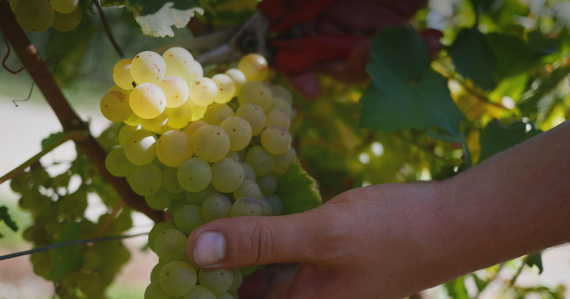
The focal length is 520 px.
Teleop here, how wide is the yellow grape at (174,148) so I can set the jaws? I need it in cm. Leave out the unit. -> 1.4
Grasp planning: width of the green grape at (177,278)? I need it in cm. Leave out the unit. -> 1.4
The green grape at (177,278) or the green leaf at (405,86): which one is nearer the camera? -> green grape
